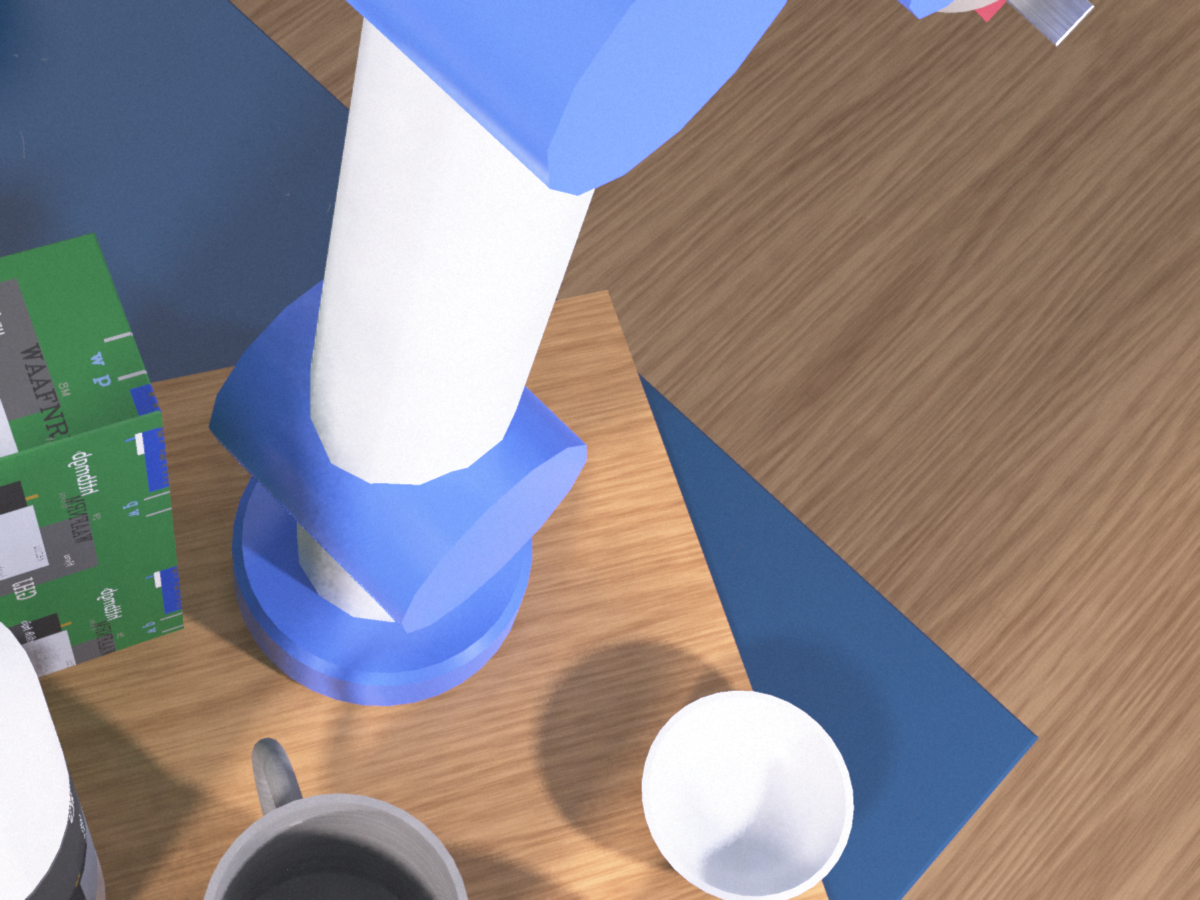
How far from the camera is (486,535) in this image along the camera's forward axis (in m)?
0.657

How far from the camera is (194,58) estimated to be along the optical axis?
0.895m

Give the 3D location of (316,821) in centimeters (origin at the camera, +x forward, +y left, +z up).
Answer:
(65.9, 10.0, -13.1)

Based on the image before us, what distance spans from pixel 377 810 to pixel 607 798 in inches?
6.04

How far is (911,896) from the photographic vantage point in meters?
1.505

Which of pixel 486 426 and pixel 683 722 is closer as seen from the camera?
pixel 486 426

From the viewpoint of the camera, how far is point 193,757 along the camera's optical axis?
0.750m

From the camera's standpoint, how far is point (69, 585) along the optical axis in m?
0.683

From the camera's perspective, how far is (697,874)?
2.455 feet

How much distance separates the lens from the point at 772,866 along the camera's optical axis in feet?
2.506

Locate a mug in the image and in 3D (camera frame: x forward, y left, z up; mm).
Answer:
(330,846), at (696, 101, -148)

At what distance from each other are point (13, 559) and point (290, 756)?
0.162 meters

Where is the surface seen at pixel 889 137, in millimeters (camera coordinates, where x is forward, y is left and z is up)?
(1827, -284, 306)

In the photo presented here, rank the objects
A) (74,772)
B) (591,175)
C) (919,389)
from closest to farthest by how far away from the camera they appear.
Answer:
(591,175)
(74,772)
(919,389)

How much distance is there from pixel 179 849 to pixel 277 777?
0.105 metres

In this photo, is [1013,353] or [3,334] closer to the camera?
[3,334]

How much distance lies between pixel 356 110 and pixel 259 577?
29.4cm

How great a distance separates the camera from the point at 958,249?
5.852ft
